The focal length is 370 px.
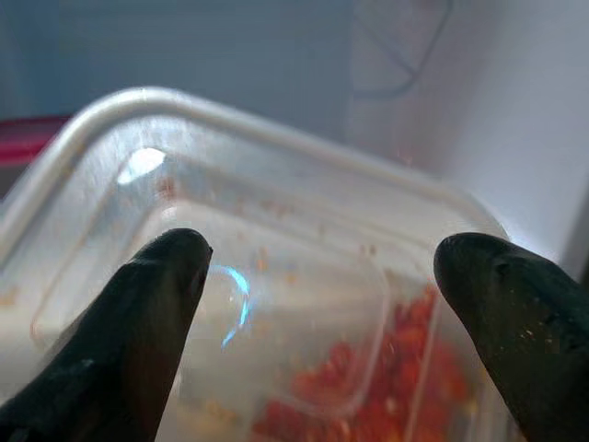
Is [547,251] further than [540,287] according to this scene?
Yes

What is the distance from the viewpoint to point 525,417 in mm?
73

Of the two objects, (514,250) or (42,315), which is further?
(42,315)

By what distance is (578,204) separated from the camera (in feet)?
0.588

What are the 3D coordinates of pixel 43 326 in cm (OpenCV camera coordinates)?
(-11.4, 4.9, 16.5)

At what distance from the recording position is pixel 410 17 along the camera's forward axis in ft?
0.999

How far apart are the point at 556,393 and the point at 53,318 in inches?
7.39

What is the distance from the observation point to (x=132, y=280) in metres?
0.069

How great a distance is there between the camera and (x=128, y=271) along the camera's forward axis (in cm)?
7.2

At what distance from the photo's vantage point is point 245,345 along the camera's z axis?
0.176 meters

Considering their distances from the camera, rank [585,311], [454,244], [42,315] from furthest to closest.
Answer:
[42,315]
[454,244]
[585,311]

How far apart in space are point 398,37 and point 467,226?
0.191 metres

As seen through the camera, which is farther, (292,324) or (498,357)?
(292,324)

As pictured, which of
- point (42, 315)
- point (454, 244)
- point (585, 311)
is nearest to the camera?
point (585, 311)

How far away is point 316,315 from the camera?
0.178 m

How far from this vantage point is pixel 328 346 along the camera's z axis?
181 mm

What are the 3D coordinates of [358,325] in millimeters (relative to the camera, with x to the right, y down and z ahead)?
(31, 54, 182)

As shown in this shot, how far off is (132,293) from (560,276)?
0.261ft

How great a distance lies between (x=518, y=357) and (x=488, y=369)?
12 millimetres

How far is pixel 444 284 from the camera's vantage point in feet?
0.326

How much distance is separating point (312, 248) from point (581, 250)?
0.435 ft

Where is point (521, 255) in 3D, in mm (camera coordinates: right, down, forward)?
(47, 8, 76)
